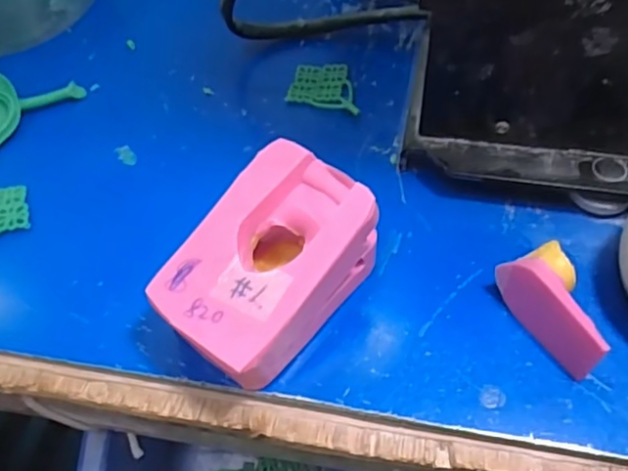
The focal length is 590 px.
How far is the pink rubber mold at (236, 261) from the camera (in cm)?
19.7
